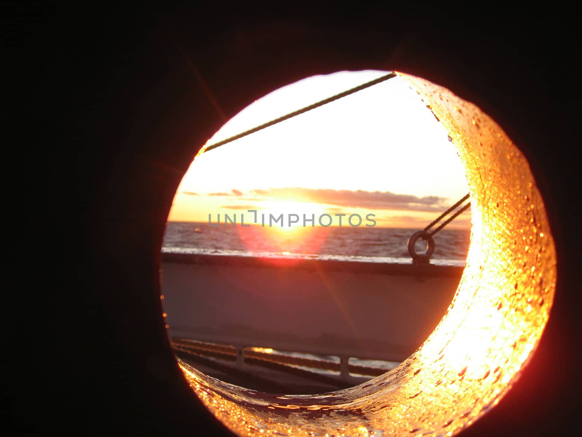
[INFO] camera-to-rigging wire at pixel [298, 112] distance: 2.007 meters
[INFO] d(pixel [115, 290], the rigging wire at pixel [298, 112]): 1.141 meters
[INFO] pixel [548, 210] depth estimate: 1.193 meters
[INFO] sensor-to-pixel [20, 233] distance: 1.088 meters
